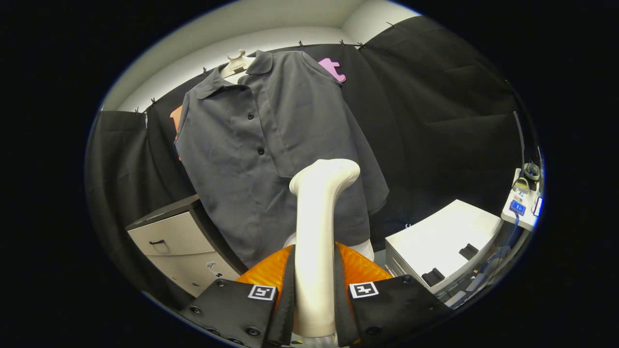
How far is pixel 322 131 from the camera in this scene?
1.108 ft

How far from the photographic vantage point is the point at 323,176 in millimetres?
149

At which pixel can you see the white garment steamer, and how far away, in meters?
[316, 232], 0.114 meters

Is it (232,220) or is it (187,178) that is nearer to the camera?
(232,220)

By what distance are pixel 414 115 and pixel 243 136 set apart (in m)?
1.15

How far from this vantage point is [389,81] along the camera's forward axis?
3.029 ft

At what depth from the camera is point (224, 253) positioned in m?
0.36

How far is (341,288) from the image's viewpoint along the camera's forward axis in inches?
2.67

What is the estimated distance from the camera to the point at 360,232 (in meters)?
0.36

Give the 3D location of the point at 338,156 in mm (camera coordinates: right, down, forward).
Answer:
(55, -59, 338)

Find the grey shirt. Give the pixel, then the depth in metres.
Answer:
(261, 145), 0.333 metres

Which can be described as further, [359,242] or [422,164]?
[422,164]

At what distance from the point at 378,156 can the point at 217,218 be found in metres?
1.11

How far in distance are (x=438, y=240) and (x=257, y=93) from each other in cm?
87.9

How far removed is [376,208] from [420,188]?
3.186 ft

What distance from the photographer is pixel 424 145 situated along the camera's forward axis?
0.93 meters

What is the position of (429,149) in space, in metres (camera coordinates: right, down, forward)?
(0.849, -0.264, 0.915)

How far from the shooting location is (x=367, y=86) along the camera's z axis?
0.99m

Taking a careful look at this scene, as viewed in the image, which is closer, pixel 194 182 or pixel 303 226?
pixel 303 226
